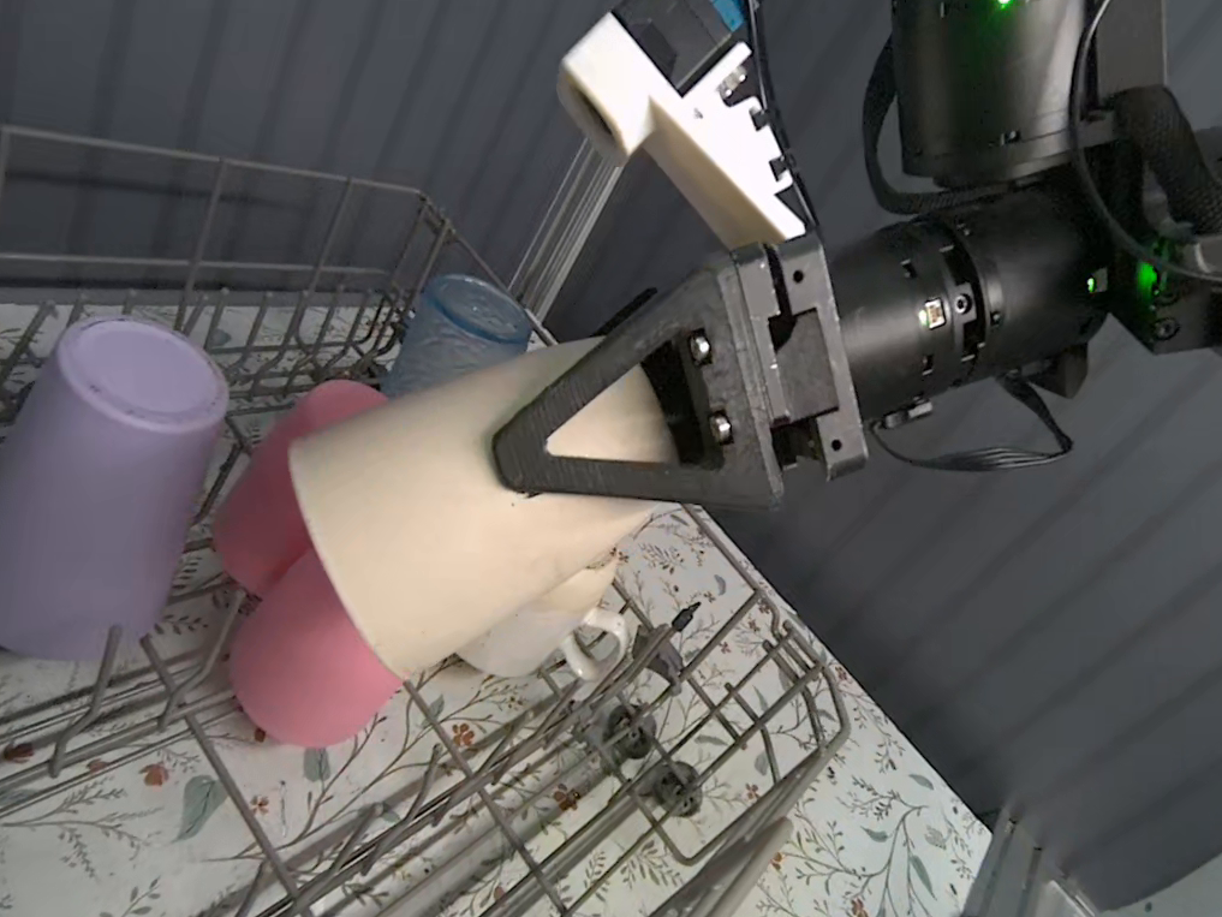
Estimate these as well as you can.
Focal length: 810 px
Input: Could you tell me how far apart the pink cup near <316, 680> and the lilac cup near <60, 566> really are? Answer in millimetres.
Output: roughly 110 millimetres
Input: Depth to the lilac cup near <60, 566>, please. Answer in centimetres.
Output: roughly 32.7 centimetres
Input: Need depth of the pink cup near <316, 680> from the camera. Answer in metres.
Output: roughly 0.366 metres
